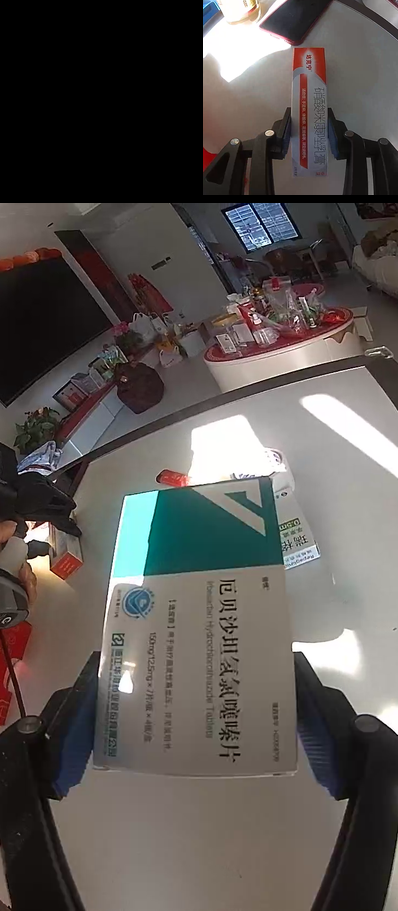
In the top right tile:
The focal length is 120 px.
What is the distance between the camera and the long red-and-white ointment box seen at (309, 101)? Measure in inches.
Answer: 3.6 inches
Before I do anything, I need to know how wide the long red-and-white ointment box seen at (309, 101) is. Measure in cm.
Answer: 2.9 centimetres
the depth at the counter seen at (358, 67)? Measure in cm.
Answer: 14.5 centimetres
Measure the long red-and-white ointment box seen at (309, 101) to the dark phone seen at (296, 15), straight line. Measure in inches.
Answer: 5.2 inches
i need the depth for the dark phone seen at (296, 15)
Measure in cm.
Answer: 15.6 centimetres
